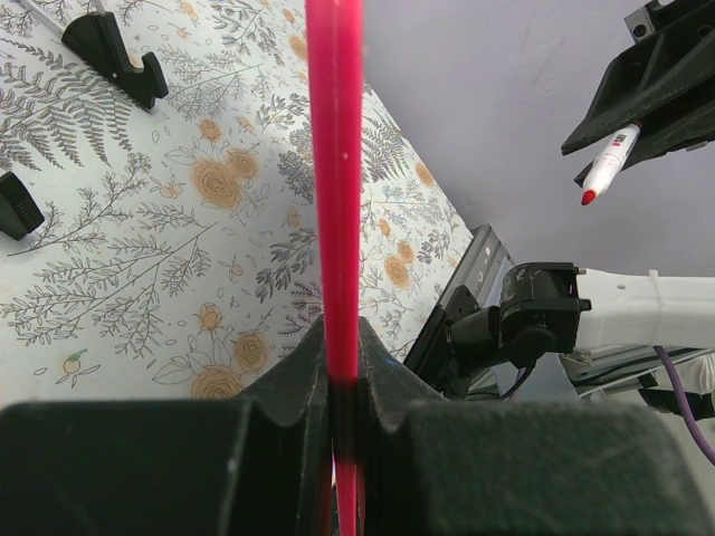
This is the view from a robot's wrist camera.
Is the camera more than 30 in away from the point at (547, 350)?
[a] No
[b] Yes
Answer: a
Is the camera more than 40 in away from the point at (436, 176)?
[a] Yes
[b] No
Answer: b
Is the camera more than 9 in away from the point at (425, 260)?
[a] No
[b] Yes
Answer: b
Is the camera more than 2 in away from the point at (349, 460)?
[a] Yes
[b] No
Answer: a
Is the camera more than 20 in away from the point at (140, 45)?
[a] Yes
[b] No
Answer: b
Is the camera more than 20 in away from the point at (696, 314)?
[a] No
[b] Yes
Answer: a
